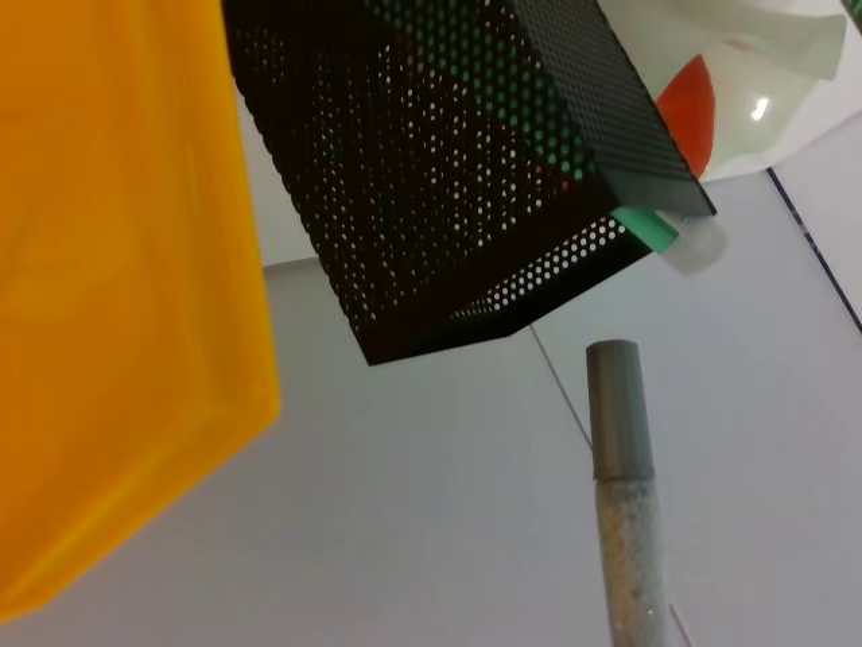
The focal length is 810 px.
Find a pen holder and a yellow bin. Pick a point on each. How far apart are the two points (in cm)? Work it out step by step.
Pen holder: at (445, 161), depth ≈ 17.7 cm
Yellow bin: at (109, 268), depth ≈ 13.4 cm
Gap across the image ≈ 6.1 cm
Depth gap = 17.7 - 13.4 = 4.3 cm
Distance = sqrt(gap across the image^2 + depth gap^2) = sqrt(6.1^2 + 4.3^2) = 7.5 cm
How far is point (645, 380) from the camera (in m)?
0.581
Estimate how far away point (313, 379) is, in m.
0.432
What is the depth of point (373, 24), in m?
0.184
